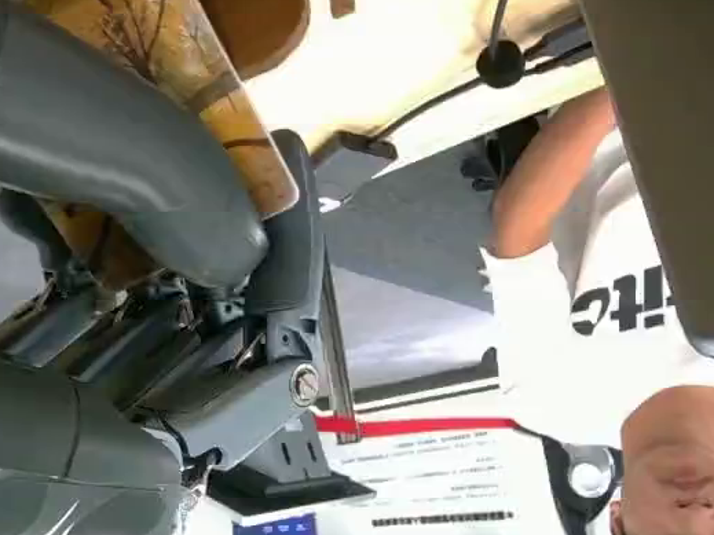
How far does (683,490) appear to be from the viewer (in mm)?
722

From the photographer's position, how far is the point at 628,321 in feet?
2.809

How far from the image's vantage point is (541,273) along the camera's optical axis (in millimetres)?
856

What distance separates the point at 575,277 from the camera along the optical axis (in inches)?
35.12

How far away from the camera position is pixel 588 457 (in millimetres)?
1614

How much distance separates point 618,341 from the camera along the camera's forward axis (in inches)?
33.71

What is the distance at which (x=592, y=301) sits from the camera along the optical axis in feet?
2.855

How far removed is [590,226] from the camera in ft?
2.888

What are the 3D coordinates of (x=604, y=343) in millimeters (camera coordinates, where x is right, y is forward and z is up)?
(329, 862, -102)

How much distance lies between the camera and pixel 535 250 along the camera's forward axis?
840 mm
